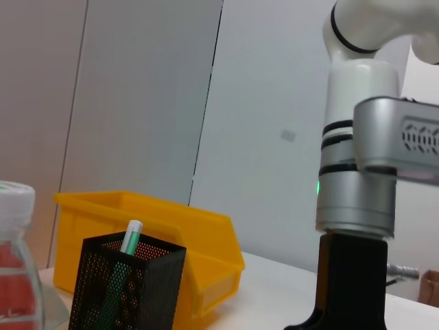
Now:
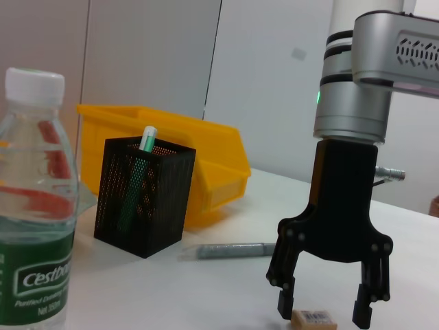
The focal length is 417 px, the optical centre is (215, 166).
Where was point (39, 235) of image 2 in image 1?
out of view
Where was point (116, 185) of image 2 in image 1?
[92, 295]
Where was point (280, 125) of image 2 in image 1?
[271, 206]
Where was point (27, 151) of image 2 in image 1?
out of view
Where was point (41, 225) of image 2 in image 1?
out of view
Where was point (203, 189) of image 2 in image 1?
[193, 291]
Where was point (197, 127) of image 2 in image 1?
[186, 215]
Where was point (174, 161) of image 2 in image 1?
[161, 263]
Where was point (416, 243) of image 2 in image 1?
out of view
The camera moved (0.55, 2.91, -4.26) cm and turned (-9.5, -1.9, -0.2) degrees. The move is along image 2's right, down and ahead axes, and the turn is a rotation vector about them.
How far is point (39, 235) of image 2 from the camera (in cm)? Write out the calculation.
In image 1: out of view, so can't triangulate
Depth ≈ 24.1 cm
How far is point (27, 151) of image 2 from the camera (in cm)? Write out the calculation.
In image 1: out of view, so can't triangulate
Depth ≈ 23.6 cm
